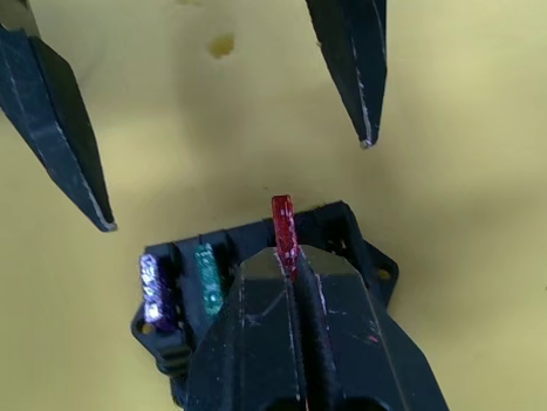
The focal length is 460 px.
Estimate the camera's range to the spot at pixel [353, 260]. (in m) approx. 0.132 m
At what distance from the camera does the spot at pixel [184, 28] appear? (in m) approx. 0.197 m
How far does the spot at pixel [13, 50] lie from the point of view of this shot? (in m) approx. 0.108 m
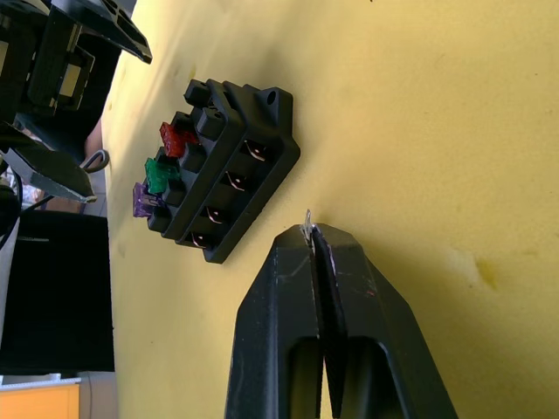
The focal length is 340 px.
Estimate the camera's range to the spot at pixel [347, 203]. (in m) approx. 0.103 m
At what distance from the camera does the spot at pixel [279, 77] appear? (in m) approx. 0.140 m
How far does the spot at pixel [221, 154] lie from the point of view of this shot? (in m) approx. 0.120 m
